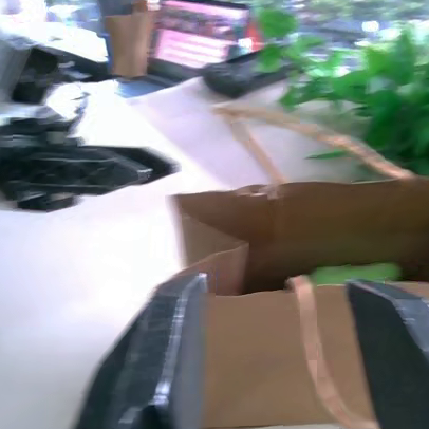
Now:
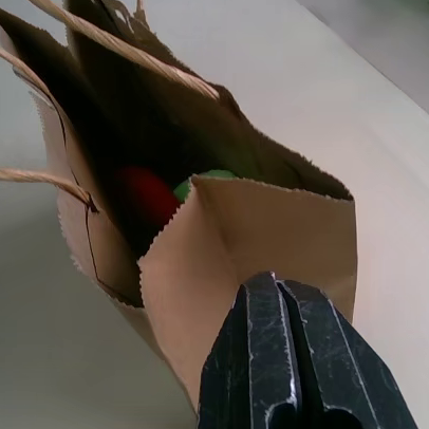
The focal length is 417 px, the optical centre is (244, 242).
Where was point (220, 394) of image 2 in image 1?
on the gripper
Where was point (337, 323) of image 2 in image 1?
on the gripper
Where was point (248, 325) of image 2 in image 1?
on the gripper
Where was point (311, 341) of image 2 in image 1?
on the gripper
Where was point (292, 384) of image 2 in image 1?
on the gripper
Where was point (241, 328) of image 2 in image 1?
on the gripper
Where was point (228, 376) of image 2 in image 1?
on the gripper
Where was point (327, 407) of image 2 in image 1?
on the gripper
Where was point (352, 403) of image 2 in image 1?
on the gripper
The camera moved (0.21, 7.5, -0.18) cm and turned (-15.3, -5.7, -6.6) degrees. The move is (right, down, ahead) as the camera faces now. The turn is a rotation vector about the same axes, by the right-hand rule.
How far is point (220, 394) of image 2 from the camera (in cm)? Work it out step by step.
In image 1: it moves with the camera, so can't triangulate
Estimated depth ≈ 6.0 cm
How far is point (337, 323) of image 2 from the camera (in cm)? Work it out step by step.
In image 1: it moves with the camera, so can't triangulate
Estimated depth ≈ 7.1 cm
